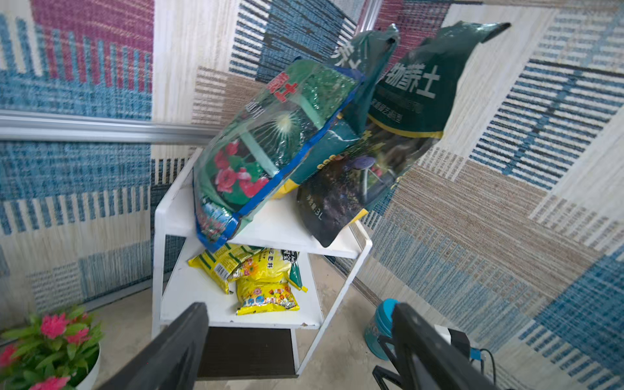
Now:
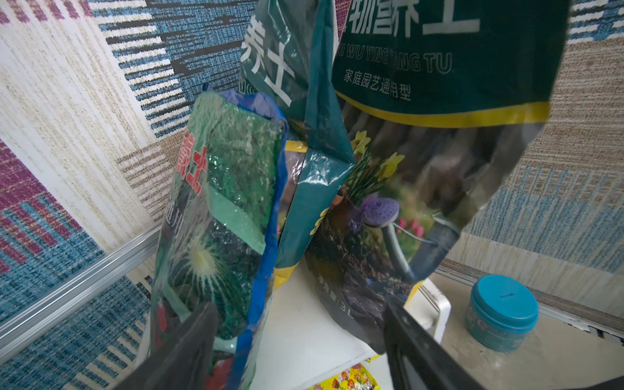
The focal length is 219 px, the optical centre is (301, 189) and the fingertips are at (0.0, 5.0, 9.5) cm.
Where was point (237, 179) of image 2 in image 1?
[318, 98]
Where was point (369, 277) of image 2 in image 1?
[342, 194]
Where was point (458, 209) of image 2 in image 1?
[399, 166]
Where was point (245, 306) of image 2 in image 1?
[294, 153]
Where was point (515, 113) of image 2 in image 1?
[433, 134]
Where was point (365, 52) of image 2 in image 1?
[387, 94]
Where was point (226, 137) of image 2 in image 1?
[321, 80]
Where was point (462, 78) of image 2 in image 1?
[423, 117]
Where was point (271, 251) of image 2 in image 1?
[325, 131]
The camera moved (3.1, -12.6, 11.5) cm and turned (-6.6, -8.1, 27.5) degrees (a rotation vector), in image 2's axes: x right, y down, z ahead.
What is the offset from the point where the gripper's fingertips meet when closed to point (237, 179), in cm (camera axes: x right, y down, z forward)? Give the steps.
Same point in image 1: (318, 98)
Lens distortion: small
Without the rotation = (318, 98) rotated by (6.6, 8.1, -27.5) degrees = (297, 62)
Disparity in y = 62 - 179 = -117 px
Pixels from centre = 62 - 189 = -127 px
Depth = (focal length × move down - pixels from centre × move ahead) / disparity = (219 × (-12.6) - (-127) × 11.5) / (-117) = (-2759.4 - (-1460.5)) / (-117) = -1298.9 / (-117) = 11.1 cm
Right of the camera = (x - centre x) × depth / focal length = (237 - 301) × 11.1 / 219 = -3.2 cm
Down from the camera = (y - centre y) × depth / focal length = (179 - 189) × 11.1 / 219 = -0.5 cm
Offset = (right, down, depth) - fingertips = (-3.2, -0.5, 11.1) - (0.0, 5.0, 9.5) = (-3.2, -5.5, 1.6) cm
Between the fingers? no
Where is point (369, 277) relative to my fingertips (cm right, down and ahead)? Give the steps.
Same point in image 1: (342, 194)
Lens distortion: small
Without the rotation = (342, 194) rotated by (6.6, 8.1, -27.5) degrees = (366, 141)
Disparity in y = 141 - 277 = -136 px
Pixels from centre = 141 - 189 = -48 px
Depth = (focal length × move down - pixels from centre × move ahead) / disparity = (219 × (-12.6) - (-48) × 11.5) / (-136) = (-2759.4 - (-552)) / (-136) = -2207.4 / (-136) = 16.2 cm
Right of the camera ≈ 5.0 cm
Down from the camera ≈ 6.1 cm
Offset = (right, down, depth) - fingertips = (5.0, 6.1, 16.2) - (0.0, 5.0, 9.5) = (5.0, 1.1, 6.7) cm
Between the fingers? no
